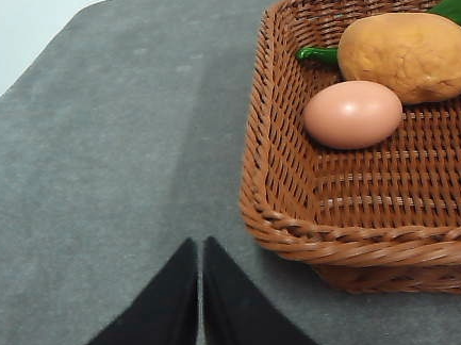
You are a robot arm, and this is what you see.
Input: What should the robot do to move the pale pinkish fruit seen at (352, 114) to where the orange round fruit seen at (413, 55) is? Give the distances along the camera's left/right, up/down and forward/back. Use cm. Use signs: + is right and up and forward. Answer in JSON.
Output: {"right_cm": 4.3, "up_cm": 3.8, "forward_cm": 1.5}
Input: Can you confirm whether the pale pinkish fruit seen at (352, 114) is wider than 3 centimetres? Answer in JSON.
Output: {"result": true}
